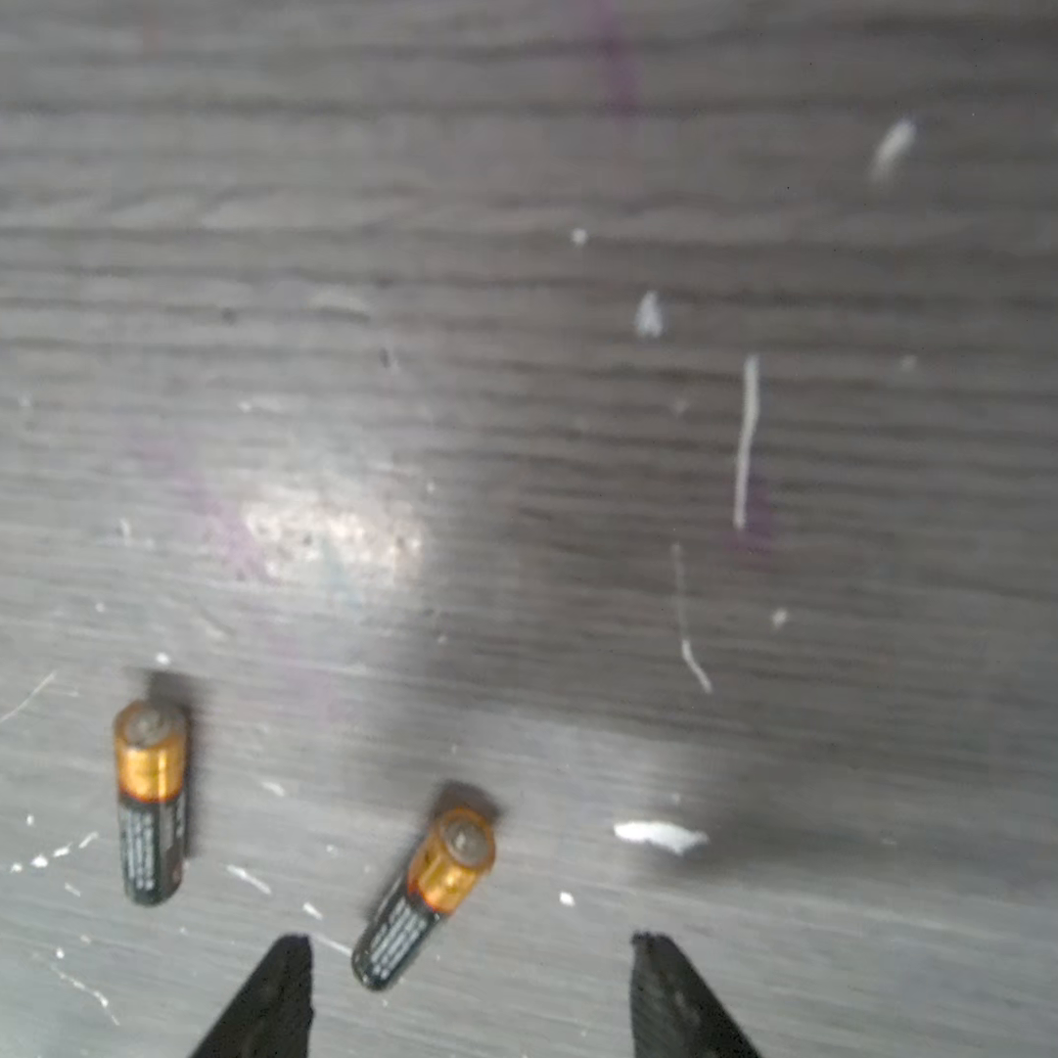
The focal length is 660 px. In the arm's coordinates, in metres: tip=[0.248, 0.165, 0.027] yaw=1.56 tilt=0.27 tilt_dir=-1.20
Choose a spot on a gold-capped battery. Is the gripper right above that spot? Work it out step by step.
Gold-capped battery: at (150, 726)
Where the gripper would land: (497, 859)
Error right in the image ≈ -0.053 m
Error up in the image ≈ 0.022 m
Image right, in the arm's axes = (cos(yaw), sin(yaw)) = (cos(1.56), sin(1.56)) = (0.011, 1.000)
Image up, in the arm's axes = (-sin(yaw), cos(yaw)) = (-1.000, 0.011)
Move = error right × image right + error up × image up = -0.053 × (0.011, 1.000) + 0.022 × (-1.000, 0.011) = (-0.023, -0.053) m
Target = tip + move = (0.248, 0.165) + (-0.023, -0.053) = (0.225, 0.112) m
Length of the move = √((-0.023)² + (-0.053)²) = 0.058 m
Lined up (within 0.02 m)? 0.058 ≥ 0.02, so no
